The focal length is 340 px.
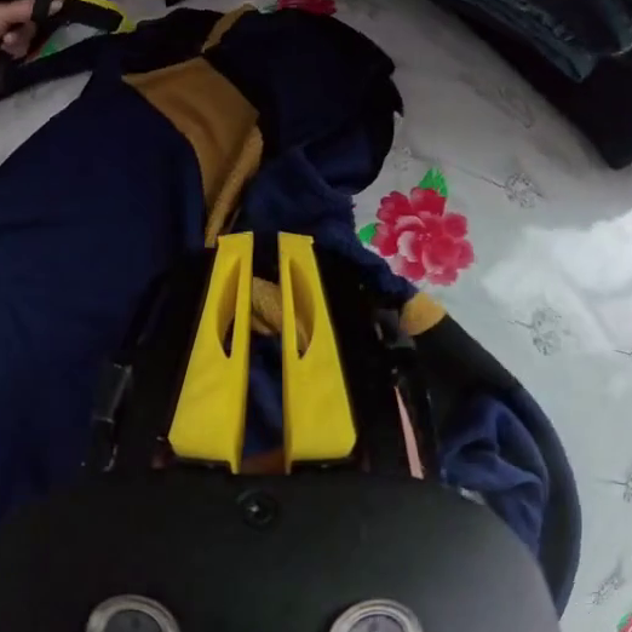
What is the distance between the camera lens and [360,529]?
5.0 cm

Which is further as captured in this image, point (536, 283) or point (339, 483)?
point (536, 283)

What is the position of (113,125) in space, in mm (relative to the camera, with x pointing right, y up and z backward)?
(-202, 188, -263)

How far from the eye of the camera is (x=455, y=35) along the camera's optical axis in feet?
1.00

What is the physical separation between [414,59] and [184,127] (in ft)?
0.85

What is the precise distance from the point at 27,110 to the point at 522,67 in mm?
647

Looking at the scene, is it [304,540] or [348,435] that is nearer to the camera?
[304,540]

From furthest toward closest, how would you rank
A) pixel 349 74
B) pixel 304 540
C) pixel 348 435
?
pixel 349 74 → pixel 348 435 → pixel 304 540

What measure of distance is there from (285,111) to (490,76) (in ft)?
0.82

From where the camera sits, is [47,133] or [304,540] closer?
[304,540]

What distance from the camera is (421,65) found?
11.54 inches

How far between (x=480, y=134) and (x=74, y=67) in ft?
1.63

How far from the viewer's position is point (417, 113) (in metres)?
0.28

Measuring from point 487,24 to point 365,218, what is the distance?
28.6 centimetres

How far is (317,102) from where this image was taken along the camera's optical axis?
0.24 m

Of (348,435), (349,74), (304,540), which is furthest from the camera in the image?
(349,74)

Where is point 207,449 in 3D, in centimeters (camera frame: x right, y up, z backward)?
(-2.0, -2.7, -6.3)

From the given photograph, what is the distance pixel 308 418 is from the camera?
0.232 ft

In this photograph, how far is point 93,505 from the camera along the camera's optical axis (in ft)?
0.15

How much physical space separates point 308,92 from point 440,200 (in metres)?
0.14

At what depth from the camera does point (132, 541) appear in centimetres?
4.3

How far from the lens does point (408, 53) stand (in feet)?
0.97

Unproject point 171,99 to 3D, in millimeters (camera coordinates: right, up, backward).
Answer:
(-137, 209, -264)
